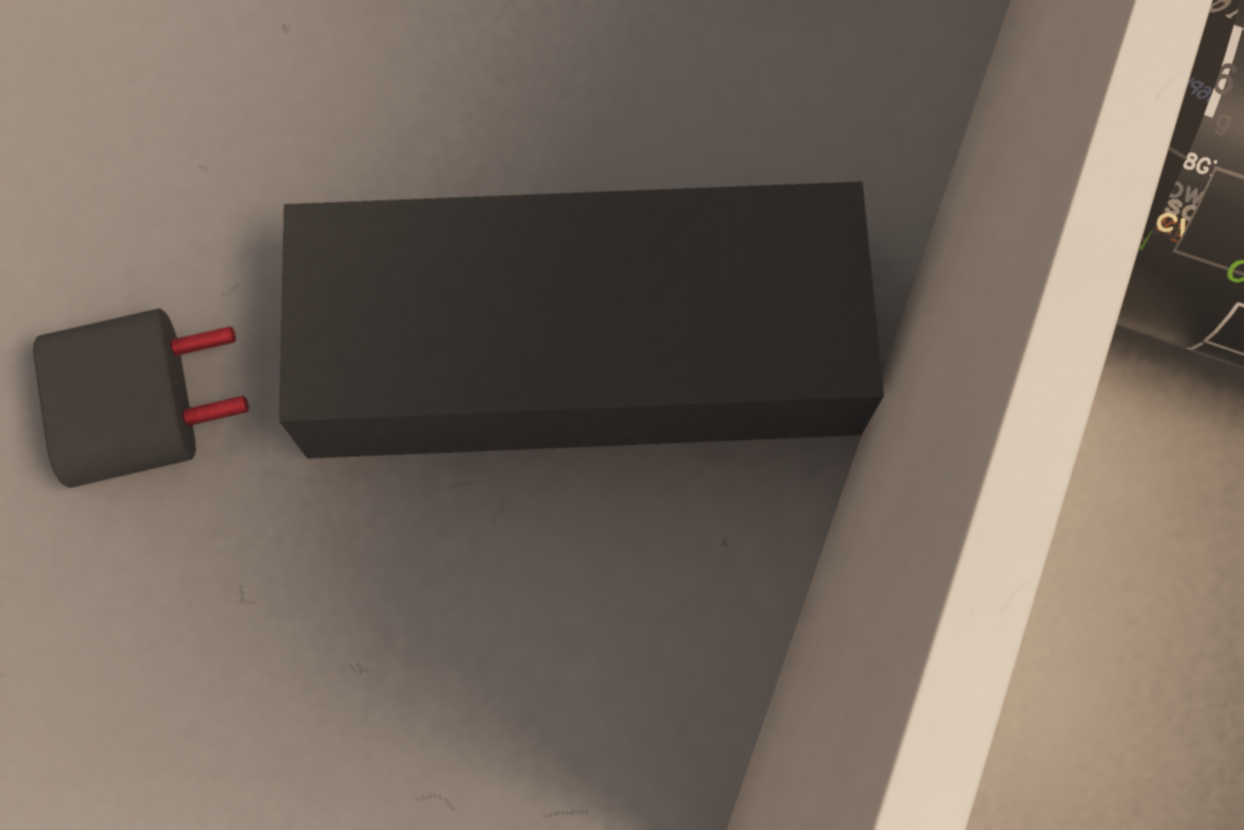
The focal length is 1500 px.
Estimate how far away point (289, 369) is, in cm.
35.1
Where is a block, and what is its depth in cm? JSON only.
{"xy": [577, 320], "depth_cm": 35.5}
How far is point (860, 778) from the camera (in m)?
0.16
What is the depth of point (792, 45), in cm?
41.4
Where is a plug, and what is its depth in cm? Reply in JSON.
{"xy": [121, 397], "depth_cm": 36.5}
